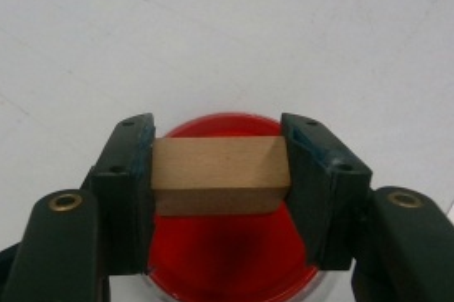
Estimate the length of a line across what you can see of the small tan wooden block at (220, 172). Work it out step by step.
Physical span ~ 2.0 cm
Edge pixels: (220, 136), (221, 214)
Span in pixels = sqrt((221 - 220)**2 + (214 - 136)**2) = 78 px
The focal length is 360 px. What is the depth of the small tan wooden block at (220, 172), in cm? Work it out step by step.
Depth = focal length * physical span / span in pixels = 360 * 2.0 / 78 = 9.2 cm
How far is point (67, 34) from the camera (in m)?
0.20
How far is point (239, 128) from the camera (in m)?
0.14
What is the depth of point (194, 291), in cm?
12.0
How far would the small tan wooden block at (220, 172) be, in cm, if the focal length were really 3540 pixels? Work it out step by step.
Depth = focal length * physical span / span in pixels = 3540 * 2.0 / 78 = 90.8 cm
